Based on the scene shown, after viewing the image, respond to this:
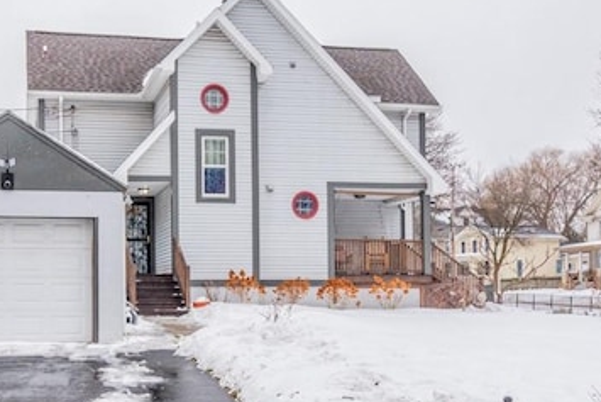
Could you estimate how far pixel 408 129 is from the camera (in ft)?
80.6

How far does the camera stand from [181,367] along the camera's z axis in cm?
1029

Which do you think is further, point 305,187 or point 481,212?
point 481,212

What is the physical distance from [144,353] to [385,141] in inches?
454

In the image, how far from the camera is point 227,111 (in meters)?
19.4

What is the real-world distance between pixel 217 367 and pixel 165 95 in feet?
37.6

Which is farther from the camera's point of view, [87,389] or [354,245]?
[354,245]

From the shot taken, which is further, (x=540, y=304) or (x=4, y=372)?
(x=540, y=304)

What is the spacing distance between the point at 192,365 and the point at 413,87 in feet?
53.8

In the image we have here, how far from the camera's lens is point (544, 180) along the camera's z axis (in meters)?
60.5

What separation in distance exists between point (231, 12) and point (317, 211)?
20.3 feet

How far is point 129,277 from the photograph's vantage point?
1664cm

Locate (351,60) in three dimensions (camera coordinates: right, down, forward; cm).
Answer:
(173, -497, 2554)

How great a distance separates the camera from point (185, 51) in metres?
18.9

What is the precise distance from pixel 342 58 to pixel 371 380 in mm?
19601

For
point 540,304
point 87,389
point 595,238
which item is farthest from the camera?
point 595,238

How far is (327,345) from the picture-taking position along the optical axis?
9.64m

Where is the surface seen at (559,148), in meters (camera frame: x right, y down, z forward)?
(21.17, -4.31, 61.98)

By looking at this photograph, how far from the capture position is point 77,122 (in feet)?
65.4

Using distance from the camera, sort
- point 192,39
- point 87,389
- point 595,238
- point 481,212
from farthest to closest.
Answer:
1. point 595,238
2. point 481,212
3. point 192,39
4. point 87,389

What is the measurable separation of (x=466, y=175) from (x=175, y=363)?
121 feet

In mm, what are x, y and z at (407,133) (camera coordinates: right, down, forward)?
(3514, -2273, 24501)

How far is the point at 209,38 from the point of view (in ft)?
63.1
